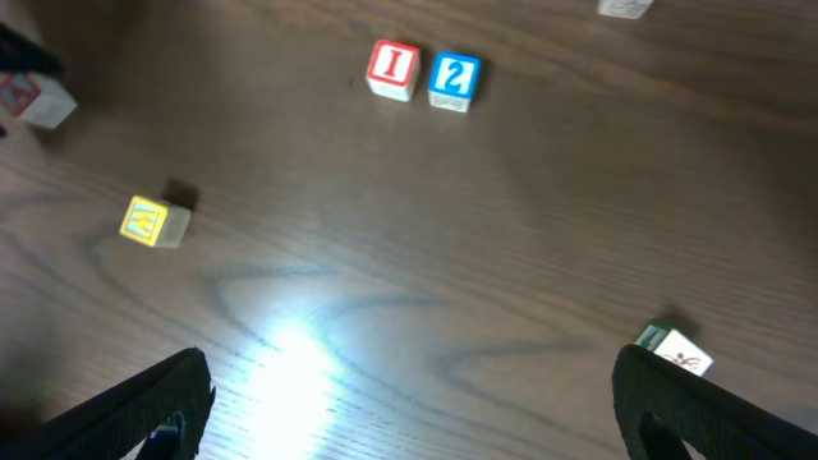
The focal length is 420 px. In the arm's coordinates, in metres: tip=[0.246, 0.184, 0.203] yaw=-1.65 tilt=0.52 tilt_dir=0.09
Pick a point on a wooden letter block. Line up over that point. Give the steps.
Wooden letter block: pixel (155, 224)
Spot straight below the gripper: (434, 299)
Offset right in the image ≈ -0.202 m
Offset up in the image ≈ 0.054 m
Image right, in the arm's axes = (cos(yaw), sin(yaw)) = (cos(-1.65), sin(-1.65)) = (-0.079, -0.997)
Image up, in the arm's axes = (-sin(yaw), cos(yaw)) = (0.997, -0.079)
Move = offset right * image right + offset up * image up = -0.202 * (-0.079, -0.997) + 0.054 * (0.997, -0.079) = (0.070, 0.197) m
New position = tip + move = (0.246, 0.184) + (0.070, 0.197) = (0.316, 0.381) m
Length of the move = sqrt(0.070^2 + 0.197^2) = 0.209 m
Already lined up (within 0.02 m)? 0.209 >= 0.02, so no
